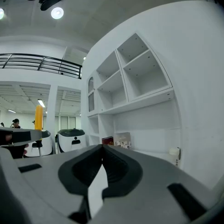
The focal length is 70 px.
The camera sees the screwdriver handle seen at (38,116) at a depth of 0.12 meters.
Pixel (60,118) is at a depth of 4.77 meters.
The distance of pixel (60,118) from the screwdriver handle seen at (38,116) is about 6.21 meters.
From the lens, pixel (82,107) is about 2.04 meters away.
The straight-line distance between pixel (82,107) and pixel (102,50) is 1.70 meters.
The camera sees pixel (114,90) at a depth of 0.96 meters.
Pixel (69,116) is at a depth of 5.30 meters.
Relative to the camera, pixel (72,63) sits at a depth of 2.38 meters.
